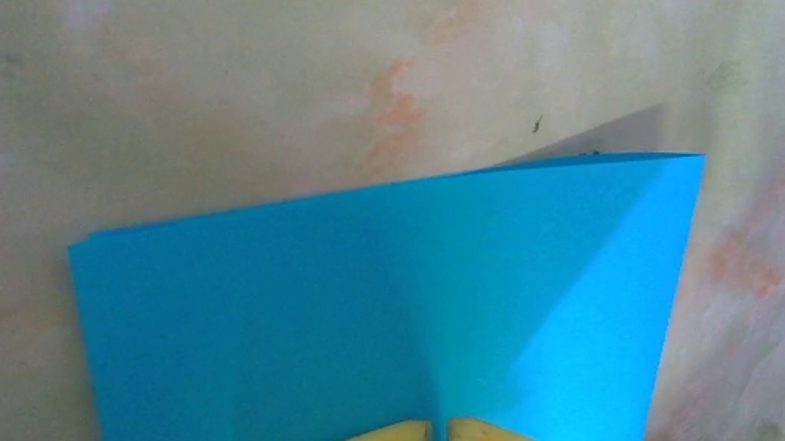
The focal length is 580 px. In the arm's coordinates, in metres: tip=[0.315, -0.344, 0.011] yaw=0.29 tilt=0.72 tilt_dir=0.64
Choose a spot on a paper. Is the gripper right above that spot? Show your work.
Paper: at (262, 335)
Where the gripper would land: (436, 409)
Offset right in the picture ≈ -0.030 m
Offset up in the picture ≈ 0.023 m
Picture right, in the arm's axes = (cos(yaw), sin(yaw)) = (cos(0.29), sin(0.29)) = (0.958, 0.286)
Picture up, in the arm's axes = (-sin(yaw), cos(yaw)) = (-0.286, 0.958)
Move = offset right × picture right + offset up × picture up = -0.030 × (0.958, 0.286) + 0.023 × (-0.286, 0.958) = (-0.035, 0.013) m
Goal = tip + move = (0.315, -0.344) + (-0.035, 0.013) = (0.280, -0.331) m
Distance to move = √((-0.035)² + 0.013²) = 0.037 m
Lined up (within 0.02 m)? 0.037 ≥ 0.02, so no
